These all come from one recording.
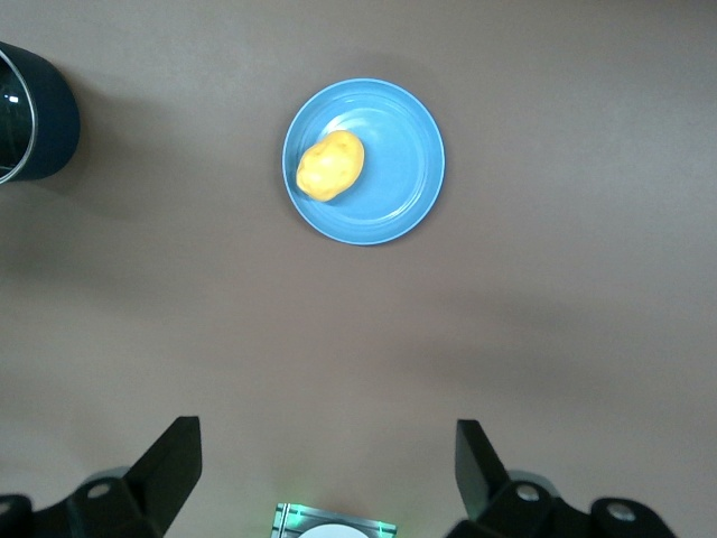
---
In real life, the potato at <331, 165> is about 0.090 m long.
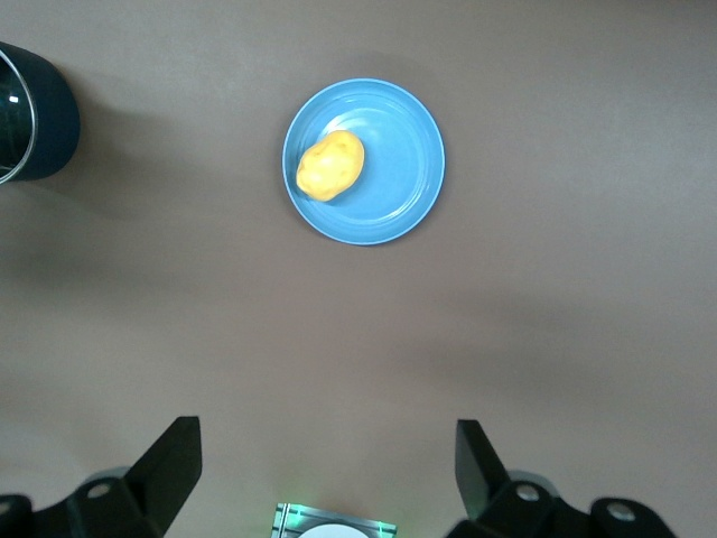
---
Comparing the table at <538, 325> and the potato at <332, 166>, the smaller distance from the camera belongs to the potato.
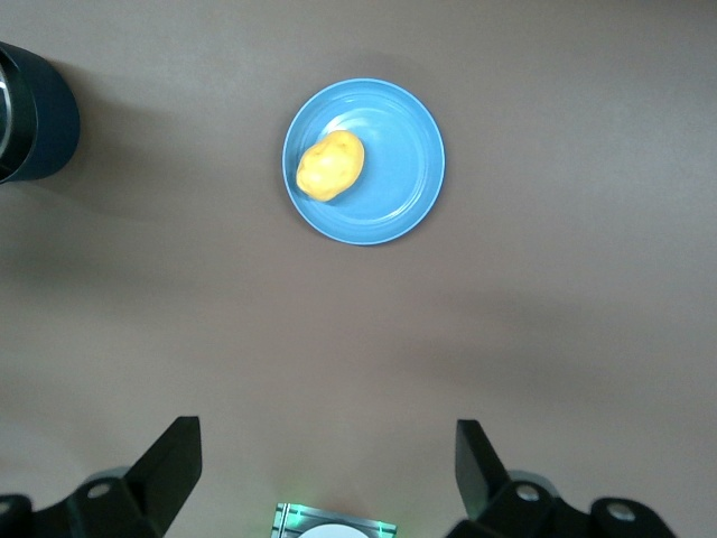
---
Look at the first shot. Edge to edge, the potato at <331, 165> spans 0.064 m.
